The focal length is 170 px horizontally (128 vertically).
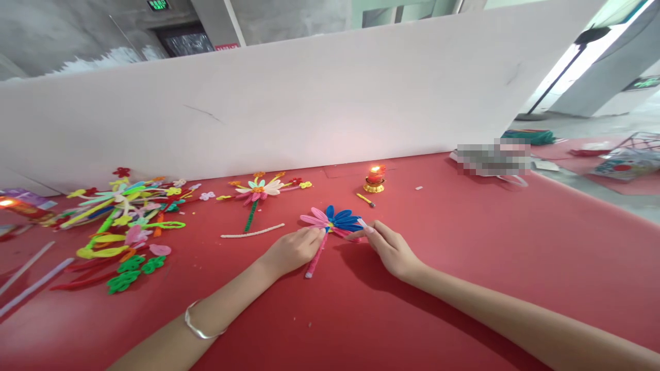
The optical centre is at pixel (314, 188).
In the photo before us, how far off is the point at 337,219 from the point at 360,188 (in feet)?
0.50

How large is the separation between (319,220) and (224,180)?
415 millimetres

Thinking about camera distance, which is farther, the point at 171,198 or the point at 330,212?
the point at 171,198

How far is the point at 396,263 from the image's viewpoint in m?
0.23

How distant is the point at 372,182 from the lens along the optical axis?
16.94 inches

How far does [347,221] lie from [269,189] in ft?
0.83

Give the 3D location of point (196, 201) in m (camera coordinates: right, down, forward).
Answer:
(-0.361, 0.054, 0.509)

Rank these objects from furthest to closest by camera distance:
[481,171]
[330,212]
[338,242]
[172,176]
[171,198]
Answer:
[481,171]
[172,176]
[171,198]
[330,212]
[338,242]

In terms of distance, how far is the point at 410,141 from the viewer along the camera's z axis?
573 millimetres

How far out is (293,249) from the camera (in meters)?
0.26

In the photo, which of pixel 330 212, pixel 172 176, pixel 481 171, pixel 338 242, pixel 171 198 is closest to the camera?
pixel 338 242

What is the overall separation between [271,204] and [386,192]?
312mm

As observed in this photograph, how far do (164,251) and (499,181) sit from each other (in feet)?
2.73

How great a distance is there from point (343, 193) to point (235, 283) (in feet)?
1.09

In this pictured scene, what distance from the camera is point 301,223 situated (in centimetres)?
38.5

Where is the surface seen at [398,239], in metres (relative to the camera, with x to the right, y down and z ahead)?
(0.126, 0.103, 0.250)

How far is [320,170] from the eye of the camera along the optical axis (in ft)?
1.88

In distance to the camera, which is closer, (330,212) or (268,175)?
(330,212)

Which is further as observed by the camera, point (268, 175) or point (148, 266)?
point (268, 175)

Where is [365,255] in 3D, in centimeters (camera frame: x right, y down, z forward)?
(9.4, 16.5, 30.6)

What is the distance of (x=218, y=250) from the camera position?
1.160ft

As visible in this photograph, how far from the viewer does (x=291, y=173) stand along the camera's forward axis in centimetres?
57.2

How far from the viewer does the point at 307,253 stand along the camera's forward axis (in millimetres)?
263
